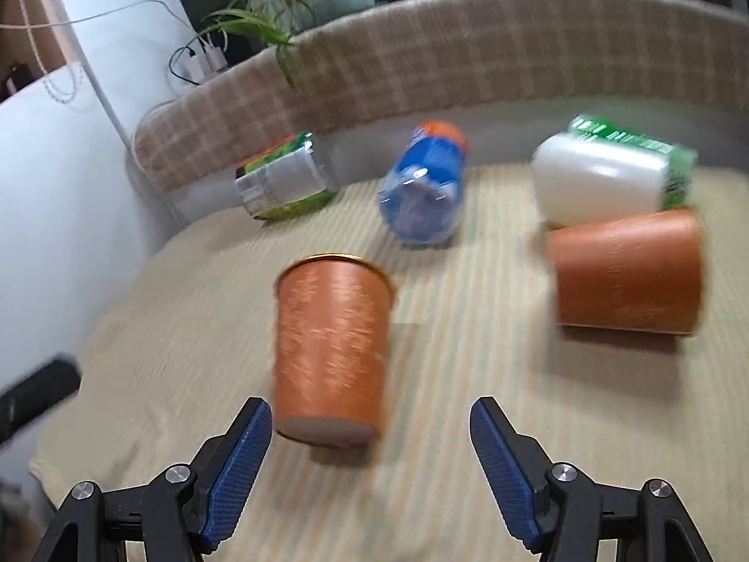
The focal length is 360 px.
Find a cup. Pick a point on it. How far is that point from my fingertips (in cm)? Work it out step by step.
Where the fingertips would meet: pixel (374, 407), depth ≈ 12.9 cm
Cup: pixel (335, 299), depth ≈ 17.1 cm
Forward = object depth − fingertip depth = 17.1 − 12.9 = 4.2 cm
Right of the fingertips ≈ -1.9 cm
Down from the fingertips ≈ -4.1 cm
Total distance = √(forward² + right² + down²) = √(4.2² + (-1.9)² + (-4.1)²) = 6.2 cm
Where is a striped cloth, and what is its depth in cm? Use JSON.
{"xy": [385, 554], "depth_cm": 13.5}
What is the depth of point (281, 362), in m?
0.165
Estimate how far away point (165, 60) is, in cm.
49.8
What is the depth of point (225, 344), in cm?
27.6
